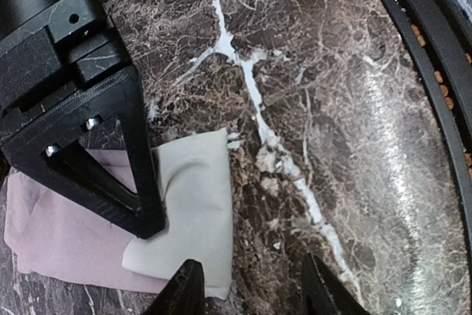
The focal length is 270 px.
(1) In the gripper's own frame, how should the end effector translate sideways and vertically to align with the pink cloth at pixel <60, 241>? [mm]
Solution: left by 135 mm, then down by 49 mm
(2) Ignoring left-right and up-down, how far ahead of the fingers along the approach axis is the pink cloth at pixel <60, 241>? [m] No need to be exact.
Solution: around 0.04 m
